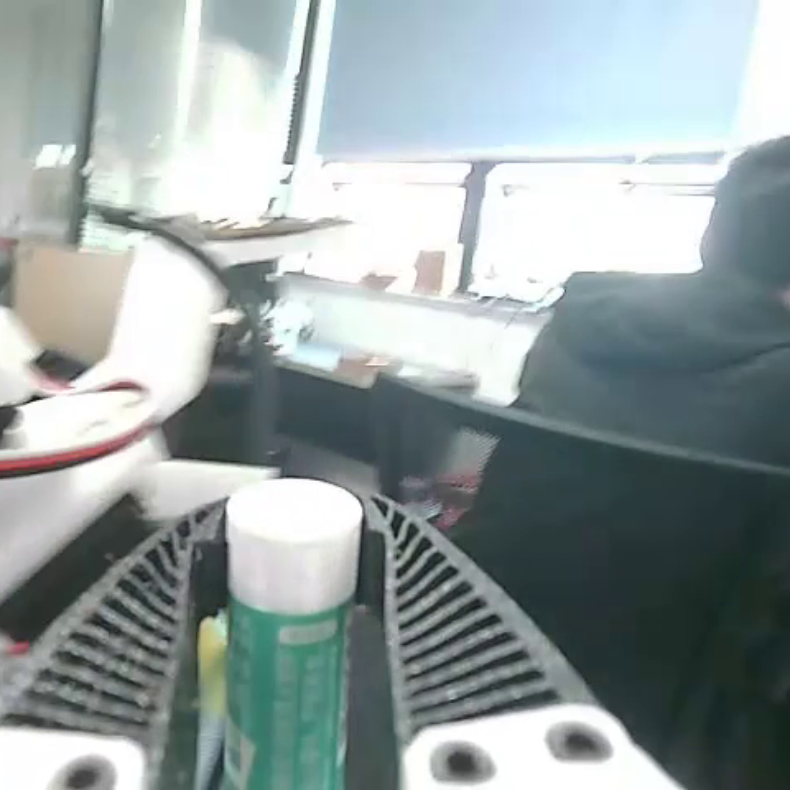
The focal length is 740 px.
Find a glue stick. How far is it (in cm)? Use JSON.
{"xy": [292, 530], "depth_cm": 11.6}
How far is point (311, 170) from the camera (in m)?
2.725
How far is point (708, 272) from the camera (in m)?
0.794
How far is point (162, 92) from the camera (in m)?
2.842
